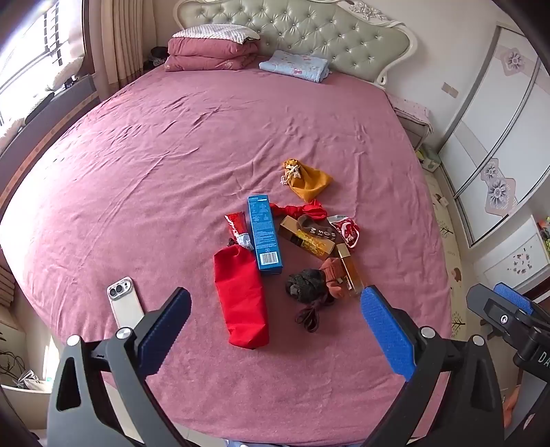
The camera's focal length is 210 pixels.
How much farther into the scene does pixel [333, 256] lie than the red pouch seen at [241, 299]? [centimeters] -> Close to 10.5 centimeters.
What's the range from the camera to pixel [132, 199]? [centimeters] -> It's 48.7 centimeters away.
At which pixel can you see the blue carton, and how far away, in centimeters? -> [264, 237], 42.8 centimeters
